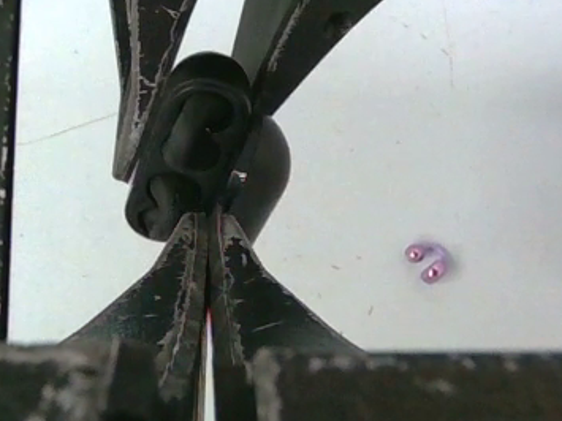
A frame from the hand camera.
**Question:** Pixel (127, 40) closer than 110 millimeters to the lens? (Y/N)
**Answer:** N

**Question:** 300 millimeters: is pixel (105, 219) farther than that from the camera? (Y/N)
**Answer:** Y

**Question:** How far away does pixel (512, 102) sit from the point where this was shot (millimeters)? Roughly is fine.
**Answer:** 507 millimeters

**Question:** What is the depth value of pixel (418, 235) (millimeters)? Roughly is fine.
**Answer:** 489 millimeters

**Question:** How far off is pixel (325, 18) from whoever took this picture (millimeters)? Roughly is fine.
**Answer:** 176 millimeters

